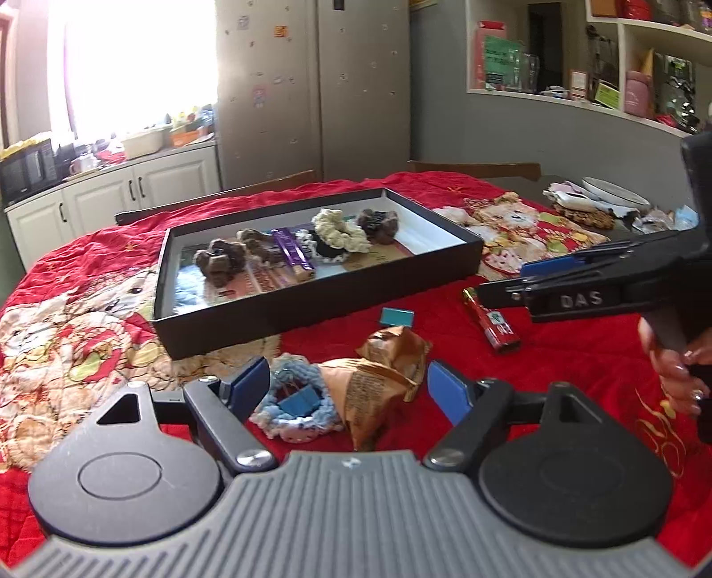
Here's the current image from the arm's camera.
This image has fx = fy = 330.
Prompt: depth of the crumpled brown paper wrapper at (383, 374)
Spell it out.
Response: one hundred eighty millimetres

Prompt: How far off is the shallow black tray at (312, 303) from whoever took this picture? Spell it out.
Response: two hundred sixty-nine millimetres

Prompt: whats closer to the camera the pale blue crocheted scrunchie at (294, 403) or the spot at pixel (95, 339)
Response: the pale blue crocheted scrunchie at (294, 403)

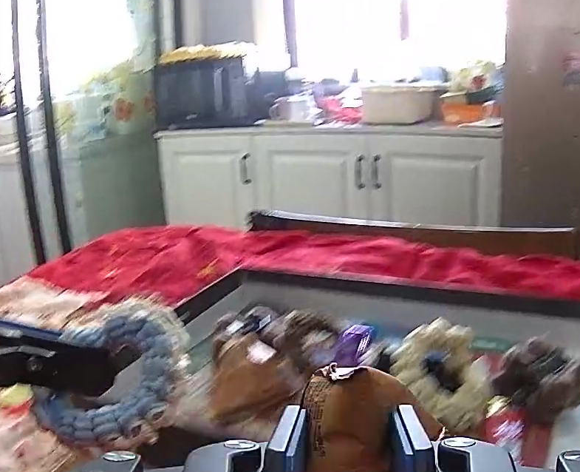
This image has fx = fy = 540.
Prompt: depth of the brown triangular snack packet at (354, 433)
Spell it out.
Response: one hundred thirty millimetres

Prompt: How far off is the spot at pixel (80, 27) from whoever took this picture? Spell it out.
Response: one thousand nine hundred ninety-one millimetres

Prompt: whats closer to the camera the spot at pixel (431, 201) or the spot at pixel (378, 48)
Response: the spot at pixel (431, 201)

